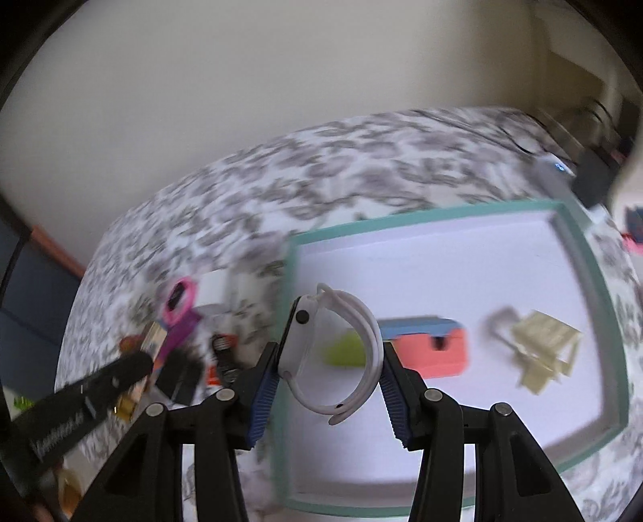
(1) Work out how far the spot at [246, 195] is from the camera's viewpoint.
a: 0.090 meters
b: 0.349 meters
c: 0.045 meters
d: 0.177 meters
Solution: b: 0.349 meters
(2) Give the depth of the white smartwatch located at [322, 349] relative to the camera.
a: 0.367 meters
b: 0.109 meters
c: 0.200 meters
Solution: c: 0.200 meters
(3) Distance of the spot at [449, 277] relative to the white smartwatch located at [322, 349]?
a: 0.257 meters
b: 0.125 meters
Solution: b: 0.125 meters
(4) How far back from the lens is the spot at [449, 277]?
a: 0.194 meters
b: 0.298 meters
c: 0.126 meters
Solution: a: 0.194 meters
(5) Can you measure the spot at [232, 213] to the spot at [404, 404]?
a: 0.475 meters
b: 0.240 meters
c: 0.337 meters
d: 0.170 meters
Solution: c: 0.337 meters
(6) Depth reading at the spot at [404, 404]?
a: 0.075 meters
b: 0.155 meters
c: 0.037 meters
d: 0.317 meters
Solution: a: 0.075 meters
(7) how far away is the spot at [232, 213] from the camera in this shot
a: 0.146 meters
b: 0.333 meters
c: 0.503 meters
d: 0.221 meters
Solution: b: 0.333 meters
